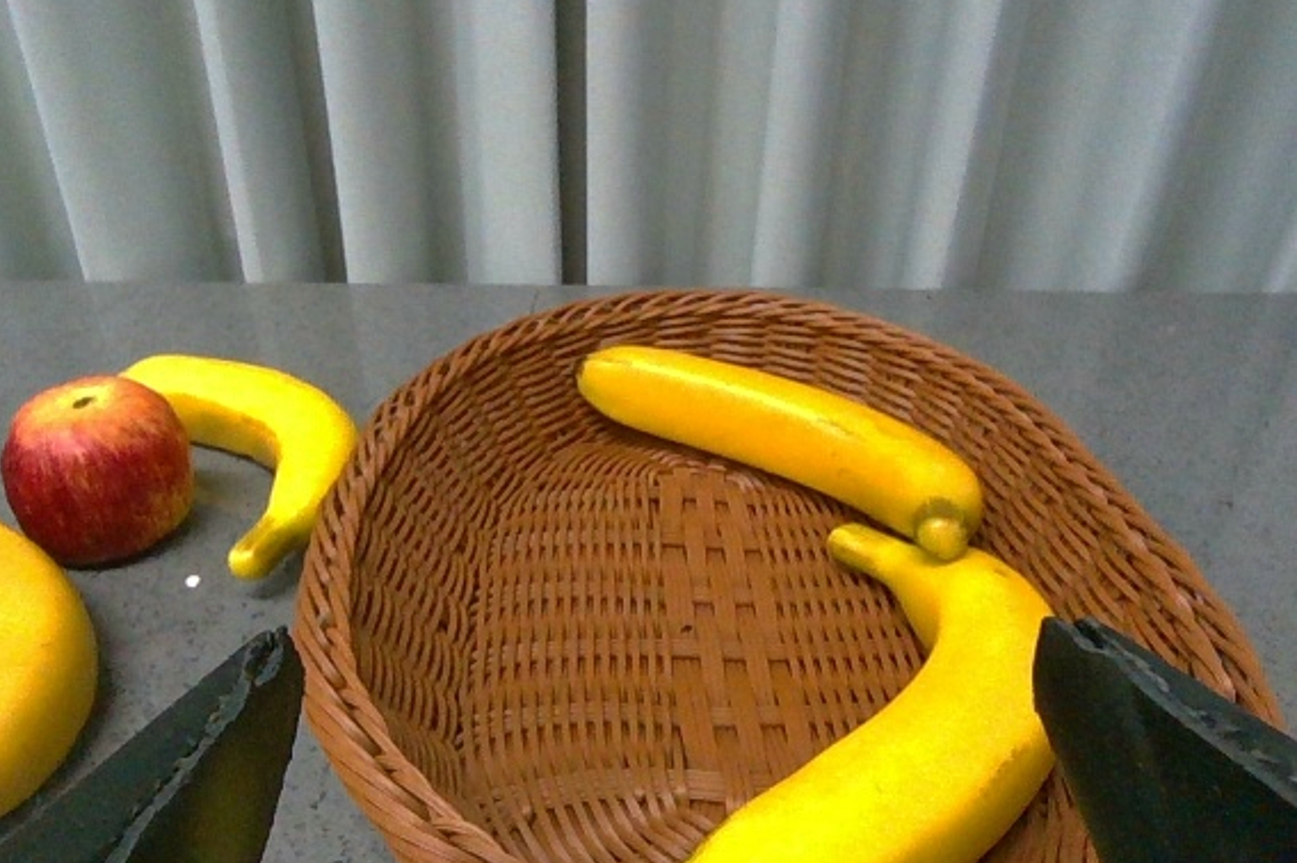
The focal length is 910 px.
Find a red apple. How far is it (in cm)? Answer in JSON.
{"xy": [97, 453], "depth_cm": 34.5}
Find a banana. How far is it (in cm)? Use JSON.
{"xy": [10, 711], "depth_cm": 26.0}
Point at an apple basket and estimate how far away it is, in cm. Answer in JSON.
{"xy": [578, 631], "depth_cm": 31.7}
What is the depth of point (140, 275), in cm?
65.6
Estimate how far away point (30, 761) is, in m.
0.26
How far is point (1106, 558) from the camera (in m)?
0.28
